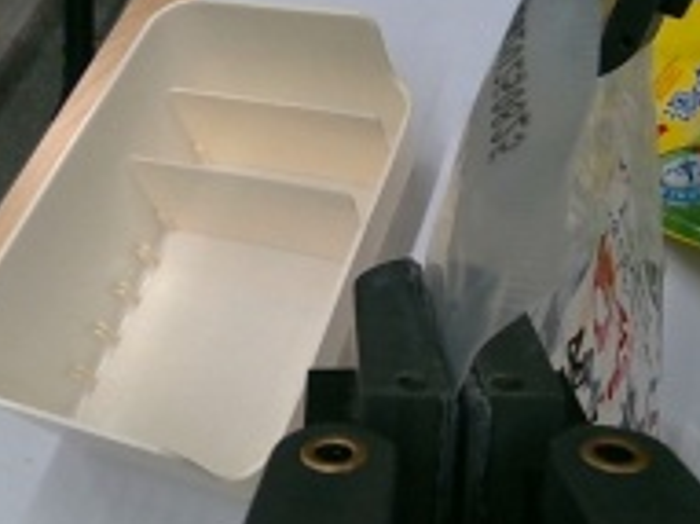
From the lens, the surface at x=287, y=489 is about 6.8 cm away.
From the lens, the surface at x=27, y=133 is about 147.0 cm away.
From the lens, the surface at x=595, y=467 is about 7.1 cm away.
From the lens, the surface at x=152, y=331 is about 42.0 cm away.
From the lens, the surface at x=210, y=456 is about 37.5 cm away.
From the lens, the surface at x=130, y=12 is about 61.3 cm away.
